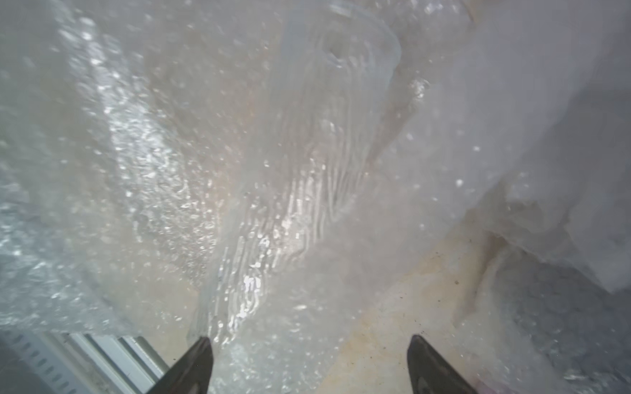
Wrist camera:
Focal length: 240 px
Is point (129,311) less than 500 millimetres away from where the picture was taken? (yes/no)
Yes
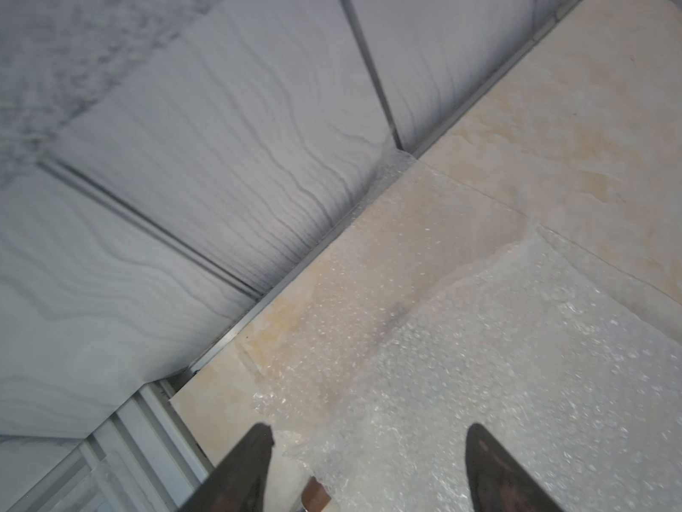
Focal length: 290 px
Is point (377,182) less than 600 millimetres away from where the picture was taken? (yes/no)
Yes
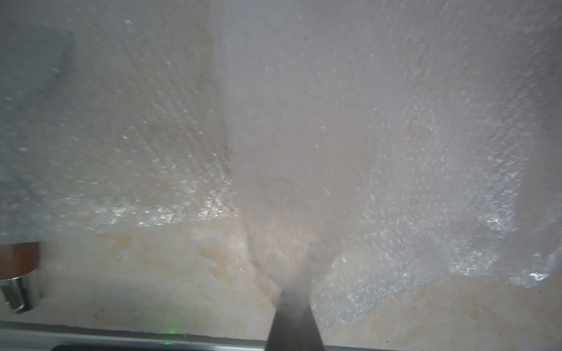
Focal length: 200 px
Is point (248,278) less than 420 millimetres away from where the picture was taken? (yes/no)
Yes
